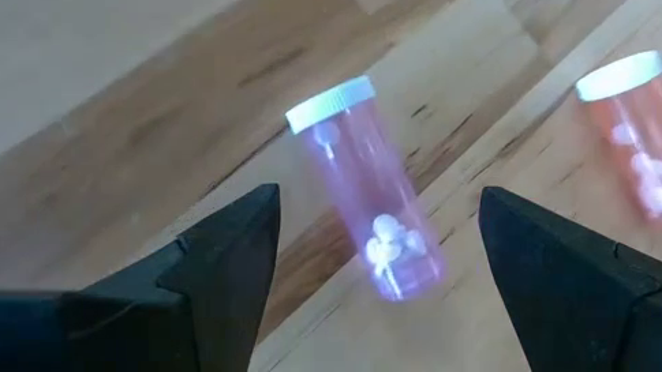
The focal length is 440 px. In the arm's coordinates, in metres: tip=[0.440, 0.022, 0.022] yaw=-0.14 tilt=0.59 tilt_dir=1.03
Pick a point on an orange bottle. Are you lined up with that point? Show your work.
Orange bottle: pixel (632, 111)
Going straight down, the gripper lands at: (353, 209)
Offset right in the image ≈ 0.105 m
Offset up in the image ≈ 0.036 m
Image right, in the arm's axes = (cos(yaw), sin(yaw)) = (cos(-0.14), sin(-0.14)) = (0.990, -0.140)
Image up, in the arm's axes = (-sin(yaw), cos(yaw)) = (0.140, 0.990)
Move = offset right × image right + offset up × image up = 0.105 × (0.990, -0.140) + 0.036 × (0.140, 0.990) = (0.109, 0.021) m
Goal = tip + move = (0.440, 0.022) + (0.109, 0.021) = (0.549, 0.043) m
Length of the move = √(0.109² + 0.021²) = 0.111 m
Lined up (within 0.02 m)? 0.111 ≥ 0.02, so no
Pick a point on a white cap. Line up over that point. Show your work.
White cap: pixel (352, 91)
Going straight down, the gripper lands at: (353, 209)
Offset right in the image ≈ -0.007 m
Offset up in the image ≈ 0.032 m
Image right, in the arm's axes = (cos(yaw), sin(yaw)) = (cos(-0.14), sin(-0.14)) = (0.990, -0.140)
Image up, in the arm's axes = (-sin(yaw), cos(yaw)) = (0.140, 0.990)
Move = offset right × image right + offset up × image up = -0.007 × (0.990, -0.140) + 0.032 × (0.140, 0.990) = (-0.002, 0.033) m
Goal = tip + move = (0.440, 0.022) + (-0.002, 0.033) = (0.438, 0.055) m
Length of the move = √((-0.002)² + 0.033²) = 0.033 m
Lined up to begin with (within 0.02 m)? 0.033 ≥ 0.02, so no
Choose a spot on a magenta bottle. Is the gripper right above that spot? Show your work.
Magenta bottle: pixel (335, 120)
Going straight down, the gripper lands at: (353, 209)
Offset right in the image ≈ -0.011 m
Offset up in the image ≈ 0.025 m
Image right, in the arm's axes = (cos(yaw), sin(yaw)) = (cos(-0.14), sin(-0.14)) = (0.990, -0.140)
Image up, in the arm's axes = (-sin(yaw), cos(yaw)) = (0.140, 0.990)
Move = offset right × image right + offset up × image up = -0.011 × (0.990, -0.140) + 0.025 × (0.140, 0.990) = (-0.007, 0.026) m
Goal = tip + move = (0.440, 0.022) + (-0.007, 0.026) = (0.433, 0.048) m
Length of the move = √((-0.007)² + 0.026²) = 0.027 m
Lined up (within 0.02 m)? 0.027 ≥ 0.02, so no
